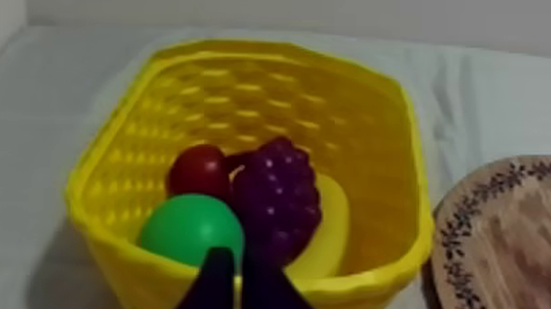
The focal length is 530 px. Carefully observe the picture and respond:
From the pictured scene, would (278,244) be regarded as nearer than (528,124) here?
Yes

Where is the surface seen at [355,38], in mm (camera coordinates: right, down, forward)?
(107, -151, 679)

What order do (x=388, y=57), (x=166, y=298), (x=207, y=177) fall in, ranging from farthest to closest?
(x=388, y=57)
(x=207, y=177)
(x=166, y=298)

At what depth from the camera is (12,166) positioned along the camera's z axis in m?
0.42

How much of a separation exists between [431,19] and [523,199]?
0.32 meters

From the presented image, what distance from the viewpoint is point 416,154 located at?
298 mm

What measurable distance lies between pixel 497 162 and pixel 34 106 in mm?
456

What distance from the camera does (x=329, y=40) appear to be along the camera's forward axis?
670 mm

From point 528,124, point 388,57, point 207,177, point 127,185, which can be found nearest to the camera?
point 127,185

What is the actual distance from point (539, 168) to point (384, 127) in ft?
0.69

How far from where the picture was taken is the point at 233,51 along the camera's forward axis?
1.270 feet

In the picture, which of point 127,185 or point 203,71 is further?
point 203,71

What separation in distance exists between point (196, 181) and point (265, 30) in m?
0.36

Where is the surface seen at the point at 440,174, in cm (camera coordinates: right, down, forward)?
(14.9, 1.9, 45.9)

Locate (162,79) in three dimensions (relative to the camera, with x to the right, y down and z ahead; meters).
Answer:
(-0.079, -0.053, 0.364)

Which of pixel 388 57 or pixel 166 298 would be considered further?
pixel 388 57

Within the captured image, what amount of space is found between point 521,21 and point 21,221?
657mm

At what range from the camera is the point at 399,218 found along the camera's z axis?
0.30 m

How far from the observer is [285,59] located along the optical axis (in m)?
0.39

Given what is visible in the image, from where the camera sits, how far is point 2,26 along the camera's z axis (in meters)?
0.58

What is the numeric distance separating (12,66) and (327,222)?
1.361ft

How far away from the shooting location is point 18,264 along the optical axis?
0.34m

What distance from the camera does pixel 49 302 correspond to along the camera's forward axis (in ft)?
1.03
